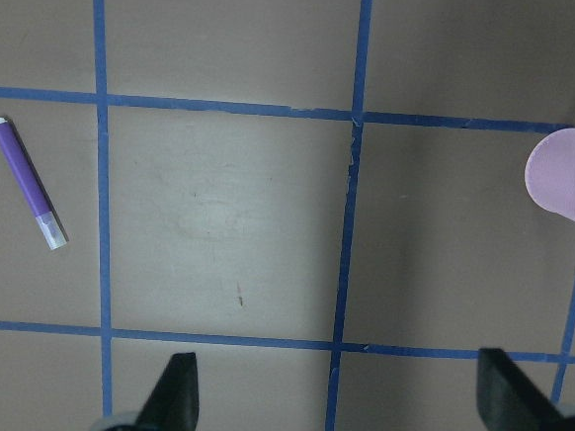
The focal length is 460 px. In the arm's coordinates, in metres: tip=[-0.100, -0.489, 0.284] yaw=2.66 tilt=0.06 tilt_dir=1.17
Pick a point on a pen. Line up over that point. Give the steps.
Pen: pixel (28, 185)
Going straight down, the gripper lands at: (312, 203)
Offset right in the image ≈ -0.271 m
Offset up in the image ≈ 0.026 m
Image right, in the arm's axes = (cos(yaw), sin(yaw)) = (cos(2.66), sin(2.66)) = (-0.886, 0.463)
Image up, in the arm's axes = (-sin(yaw), cos(yaw)) = (-0.463, -0.886)
Move = offset right × image right + offset up × image up = -0.271 × (-0.886, 0.463) + 0.026 × (-0.463, -0.886) = (0.228, -0.149) m
Goal = tip + move = (-0.100, -0.489) + (0.228, -0.149) = (0.128, -0.638) m
Length of the move = √(0.228² + (-0.149)²) = 0.272 m
Lined up before the move (within 0.02 m)? 0.272 ≥ 0.02, so no
